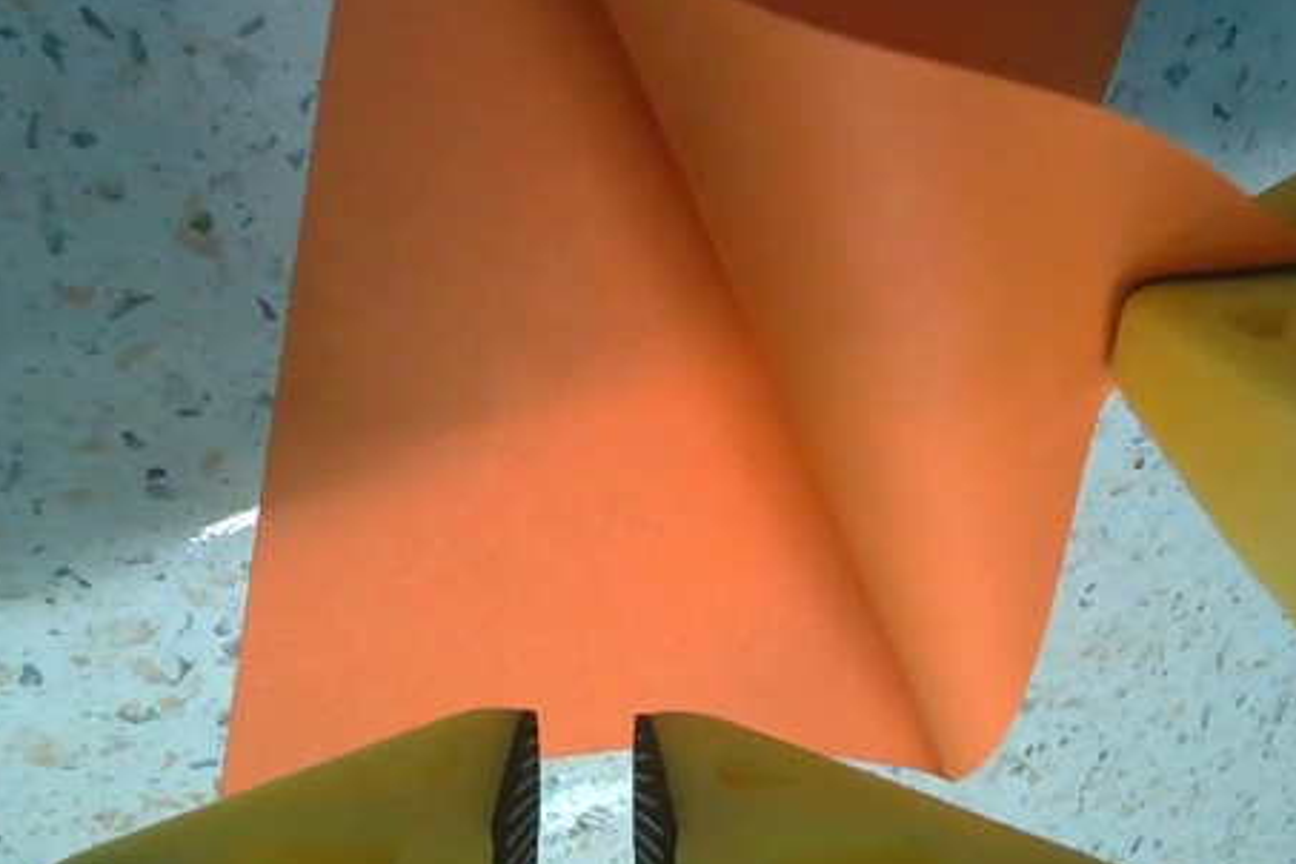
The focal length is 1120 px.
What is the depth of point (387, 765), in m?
0.077
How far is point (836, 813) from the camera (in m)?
0.071
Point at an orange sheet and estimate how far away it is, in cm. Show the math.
Pixel: (728, 238)
Endpoints: (304, 227), (1283, 227)
Span in the image = 1283 − 304 = 979 px
Physical span ≈ 9.3 cm
Distance from the camera = focal length × physical span ÷ span in the image = 1120 × 9.3 ÷ 979 = 10.6 cm
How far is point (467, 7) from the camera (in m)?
0.102
